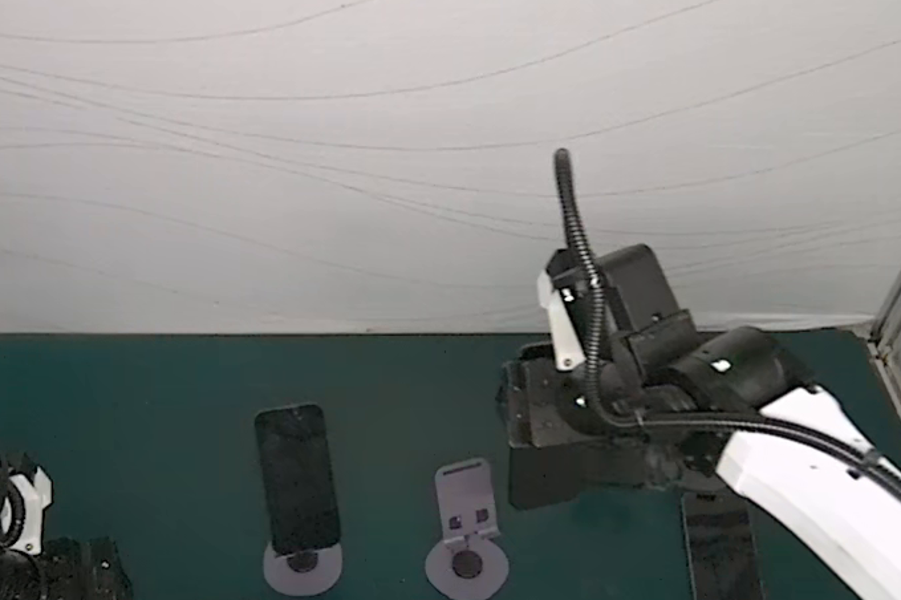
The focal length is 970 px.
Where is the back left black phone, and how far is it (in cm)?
(299, 486), 96.0 cm
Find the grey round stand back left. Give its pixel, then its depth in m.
(315, 574), 1.024 m
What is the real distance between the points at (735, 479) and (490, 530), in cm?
45.0
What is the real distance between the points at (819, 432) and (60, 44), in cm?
80.7
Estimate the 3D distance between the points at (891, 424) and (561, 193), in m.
0.77
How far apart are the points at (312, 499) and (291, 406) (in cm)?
9.4
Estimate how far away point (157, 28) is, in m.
0.96
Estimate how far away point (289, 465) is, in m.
0.95
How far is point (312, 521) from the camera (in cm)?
97.3
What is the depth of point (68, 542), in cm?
73.3
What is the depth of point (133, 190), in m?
1.10
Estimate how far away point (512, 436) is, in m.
0.76
